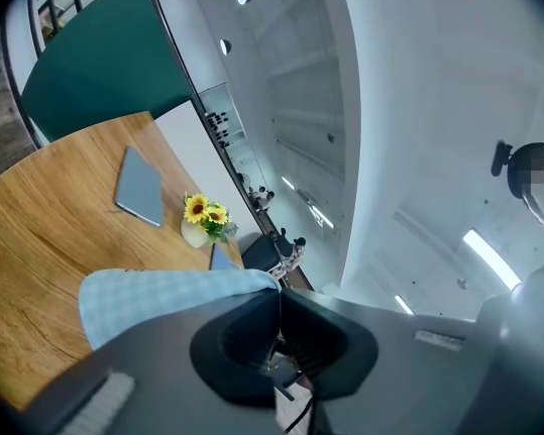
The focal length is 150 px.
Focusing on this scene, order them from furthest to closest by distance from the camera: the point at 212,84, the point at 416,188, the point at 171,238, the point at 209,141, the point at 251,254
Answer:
the point at 212,84, the point at 416,188, the point at 251,254, the point at 209,141, the point at 171,238

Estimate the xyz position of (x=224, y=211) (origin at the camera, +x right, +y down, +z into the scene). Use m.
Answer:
(-0.169, -0.021, 0.531)

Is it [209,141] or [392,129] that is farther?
[392,129]

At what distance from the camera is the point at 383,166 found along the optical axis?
167.4 centimetres

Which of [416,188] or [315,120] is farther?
[315,120]

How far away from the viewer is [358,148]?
138.1cm

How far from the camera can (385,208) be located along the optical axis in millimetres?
2400

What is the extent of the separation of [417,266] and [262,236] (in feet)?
11.95

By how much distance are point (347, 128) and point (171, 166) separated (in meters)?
1.63

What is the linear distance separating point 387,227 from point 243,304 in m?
3.94

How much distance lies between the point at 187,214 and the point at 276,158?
5949mm

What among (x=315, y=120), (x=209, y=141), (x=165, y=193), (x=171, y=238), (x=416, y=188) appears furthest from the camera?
(x=315, y=120)

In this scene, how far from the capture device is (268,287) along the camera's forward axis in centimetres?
10.0

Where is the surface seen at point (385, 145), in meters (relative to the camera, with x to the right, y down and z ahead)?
(1.364, -0.867, 1.455)

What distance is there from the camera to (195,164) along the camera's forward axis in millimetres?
773

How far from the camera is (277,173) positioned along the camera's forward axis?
19.598ft

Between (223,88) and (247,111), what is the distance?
4.353ft

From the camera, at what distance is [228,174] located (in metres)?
0.89

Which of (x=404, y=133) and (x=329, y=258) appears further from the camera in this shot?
(x=329, y=258)

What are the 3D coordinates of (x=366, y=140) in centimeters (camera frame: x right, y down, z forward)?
(99.4, -80.9, 132.1)

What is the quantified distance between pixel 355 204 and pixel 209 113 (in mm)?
5980

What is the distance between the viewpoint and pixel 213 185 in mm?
895

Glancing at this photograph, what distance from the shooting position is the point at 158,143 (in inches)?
21.47
